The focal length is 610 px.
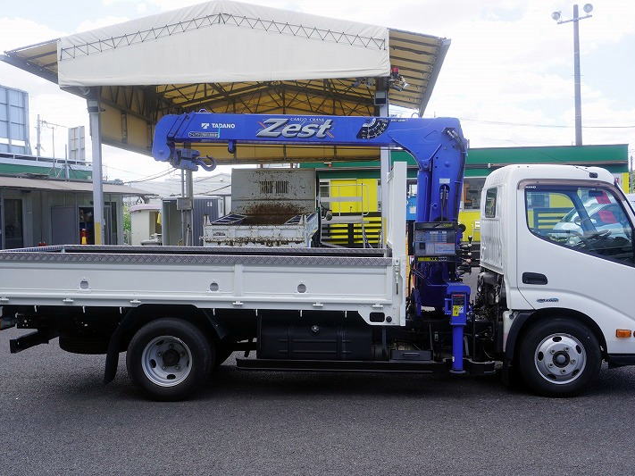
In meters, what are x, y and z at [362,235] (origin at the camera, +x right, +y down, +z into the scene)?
(1.24, -0.07, 16.86)

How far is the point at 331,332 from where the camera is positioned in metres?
6.05

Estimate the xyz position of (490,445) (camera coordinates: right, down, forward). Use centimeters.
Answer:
(137, 164, 481)

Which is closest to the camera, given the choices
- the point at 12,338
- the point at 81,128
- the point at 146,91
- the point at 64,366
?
the point at 64,366

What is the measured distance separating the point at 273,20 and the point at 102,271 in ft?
26.0

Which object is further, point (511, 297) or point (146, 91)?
point (146, 91)

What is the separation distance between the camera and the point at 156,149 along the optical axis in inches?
270

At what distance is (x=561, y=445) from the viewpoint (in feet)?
15.7

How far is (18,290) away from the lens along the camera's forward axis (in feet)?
19.8

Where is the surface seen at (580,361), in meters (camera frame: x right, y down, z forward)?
(2.56, 1.20, 5.89)

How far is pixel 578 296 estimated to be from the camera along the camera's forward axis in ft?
19.3

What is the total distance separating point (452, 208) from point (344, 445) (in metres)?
2.97

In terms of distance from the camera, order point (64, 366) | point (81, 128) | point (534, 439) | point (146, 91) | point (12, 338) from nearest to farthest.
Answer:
1. point (534, 439)
2. point (64, 366)
3. point (12, 338)
4. point (146, 91)
5. point (81, 128)

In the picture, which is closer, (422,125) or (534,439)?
(534,439)

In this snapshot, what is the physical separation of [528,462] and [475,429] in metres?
0.74

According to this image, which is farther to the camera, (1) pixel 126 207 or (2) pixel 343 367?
(1) pixel 126 207

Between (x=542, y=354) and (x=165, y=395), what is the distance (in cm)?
371

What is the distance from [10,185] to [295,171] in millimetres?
6981

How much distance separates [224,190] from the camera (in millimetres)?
37593

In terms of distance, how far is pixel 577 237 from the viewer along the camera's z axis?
597 centimetres

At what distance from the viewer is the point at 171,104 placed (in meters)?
18.4

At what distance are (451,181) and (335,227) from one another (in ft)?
35.1

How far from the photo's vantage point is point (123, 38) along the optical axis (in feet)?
40.8
